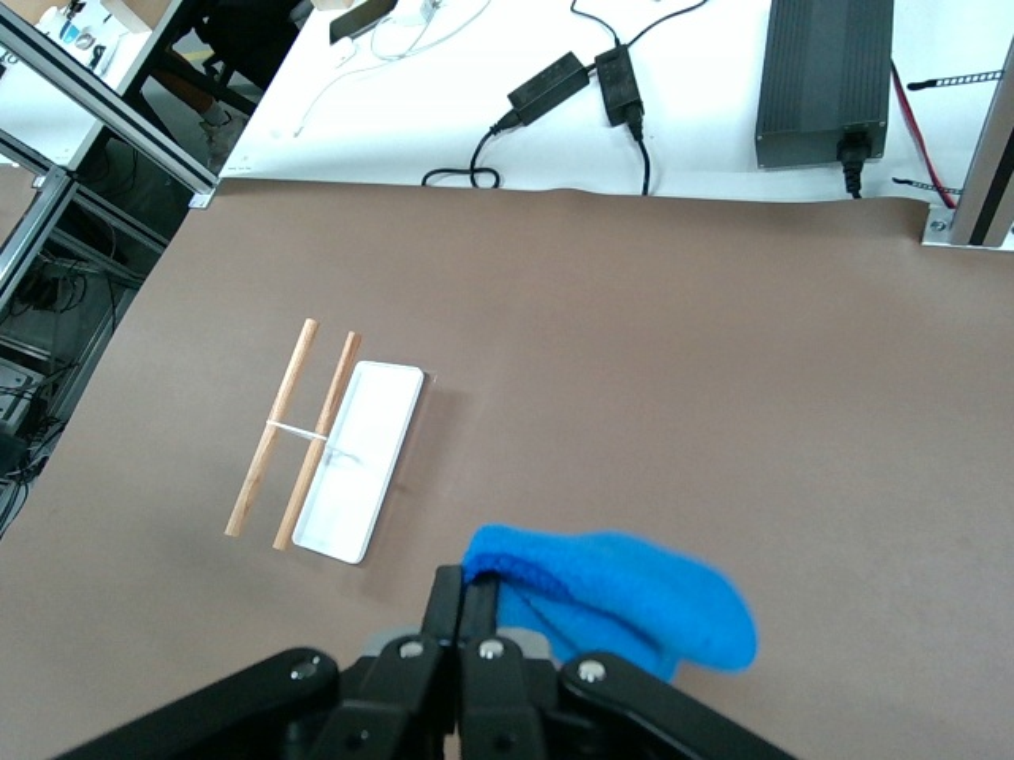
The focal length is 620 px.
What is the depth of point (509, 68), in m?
0.945
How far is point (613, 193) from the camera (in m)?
0.761
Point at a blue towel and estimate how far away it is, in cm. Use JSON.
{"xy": [613, 592], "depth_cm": 14.9}
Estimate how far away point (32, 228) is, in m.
1.576
